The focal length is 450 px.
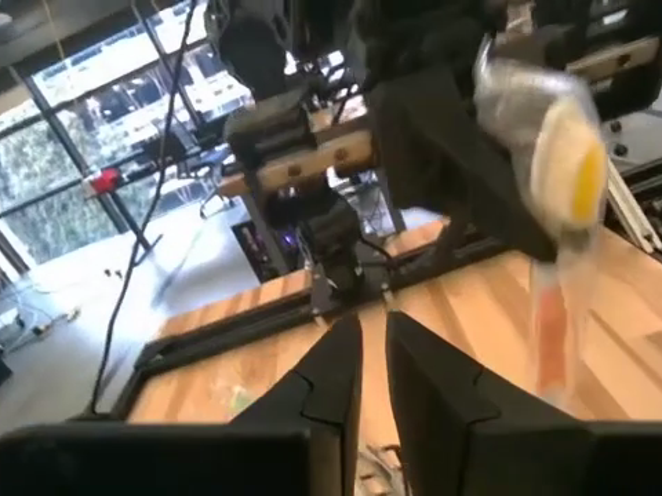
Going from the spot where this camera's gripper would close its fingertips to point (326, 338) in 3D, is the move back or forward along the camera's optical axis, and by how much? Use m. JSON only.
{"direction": "back", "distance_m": 0.020}

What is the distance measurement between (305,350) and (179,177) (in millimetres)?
4059

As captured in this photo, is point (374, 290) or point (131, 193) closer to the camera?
point (374, 290)

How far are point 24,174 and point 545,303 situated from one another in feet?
18.131

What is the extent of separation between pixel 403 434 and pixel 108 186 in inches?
186.10

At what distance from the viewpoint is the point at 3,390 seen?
3076mm

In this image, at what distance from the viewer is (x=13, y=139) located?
14.561 feet

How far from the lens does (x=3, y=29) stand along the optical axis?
4050 mm

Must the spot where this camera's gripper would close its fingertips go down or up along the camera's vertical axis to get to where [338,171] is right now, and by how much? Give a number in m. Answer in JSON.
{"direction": "up", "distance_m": 0.051}

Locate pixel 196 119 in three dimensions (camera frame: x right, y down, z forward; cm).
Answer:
(-125.6, -120.6, 419.2)

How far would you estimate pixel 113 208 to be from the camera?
455.6cm

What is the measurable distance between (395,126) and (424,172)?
0.022 meters

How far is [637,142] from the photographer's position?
250.9cm

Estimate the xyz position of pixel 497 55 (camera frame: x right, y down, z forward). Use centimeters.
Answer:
(5.7, -6.6, 15.2)

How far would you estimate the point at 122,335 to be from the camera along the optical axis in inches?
119.58

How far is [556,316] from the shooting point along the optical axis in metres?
0.134

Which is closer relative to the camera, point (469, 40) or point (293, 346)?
point (469, 40)

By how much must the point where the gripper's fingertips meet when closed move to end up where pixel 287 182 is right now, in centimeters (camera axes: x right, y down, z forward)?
(-2.9, -4.6, 7.0)

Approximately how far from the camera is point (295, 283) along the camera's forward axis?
79.4 centimetres

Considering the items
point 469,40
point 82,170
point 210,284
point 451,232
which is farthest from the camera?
point 82,170

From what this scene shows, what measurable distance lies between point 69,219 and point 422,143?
538.0cm

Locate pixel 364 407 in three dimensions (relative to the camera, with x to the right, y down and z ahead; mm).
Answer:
(37, 174, 485)

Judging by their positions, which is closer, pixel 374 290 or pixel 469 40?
pixel 469 40

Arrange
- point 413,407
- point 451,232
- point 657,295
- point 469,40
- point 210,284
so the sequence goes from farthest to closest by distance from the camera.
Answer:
point 210,284
point 451,232
point 657,295
point 469,40
point 413,407

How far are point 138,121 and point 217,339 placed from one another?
4292 millimetres

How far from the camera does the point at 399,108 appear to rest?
6.04 inches

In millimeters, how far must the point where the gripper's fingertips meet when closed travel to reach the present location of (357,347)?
26
